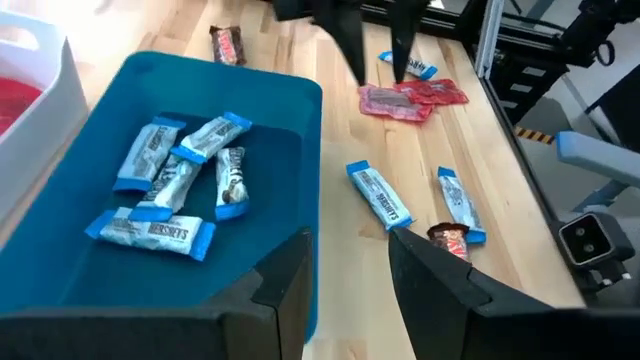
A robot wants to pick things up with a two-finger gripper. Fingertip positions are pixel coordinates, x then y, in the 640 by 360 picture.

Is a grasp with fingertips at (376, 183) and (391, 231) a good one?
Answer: No

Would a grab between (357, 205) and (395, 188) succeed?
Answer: Yes

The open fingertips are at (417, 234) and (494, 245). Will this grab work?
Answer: Yes

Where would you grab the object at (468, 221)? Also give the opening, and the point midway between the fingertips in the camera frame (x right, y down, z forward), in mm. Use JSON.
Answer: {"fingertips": [[430, 207], [486, 209]], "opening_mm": 69, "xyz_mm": [149, 28, 353]}

